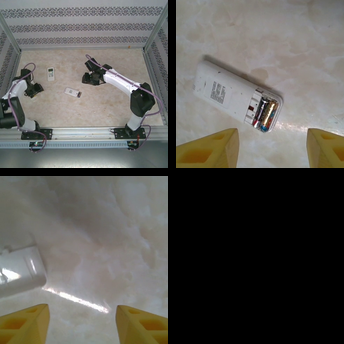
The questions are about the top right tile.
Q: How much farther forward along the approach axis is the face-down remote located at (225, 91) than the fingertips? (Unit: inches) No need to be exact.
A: Approximately 5 in
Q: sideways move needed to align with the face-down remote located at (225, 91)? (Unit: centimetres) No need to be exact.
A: 6 cm to the left
